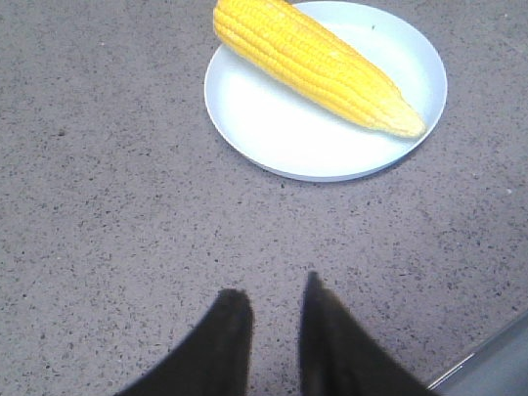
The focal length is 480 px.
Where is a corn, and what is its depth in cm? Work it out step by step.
Pixel: (273, 34)
Endpoints: (303, 94), (339, 39)
Size in the image = √((339 − 303)² + (94 − 39)²) = 66 px
True size ≈ 4.5 cm
Distance = focal length × true size / size in the image = 480 × 4.5 / 66 = 32.7 cm
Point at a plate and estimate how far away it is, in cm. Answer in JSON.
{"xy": [284, 132], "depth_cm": 36.4}
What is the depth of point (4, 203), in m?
0.35
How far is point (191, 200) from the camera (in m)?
0.34
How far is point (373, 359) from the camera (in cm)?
8.6
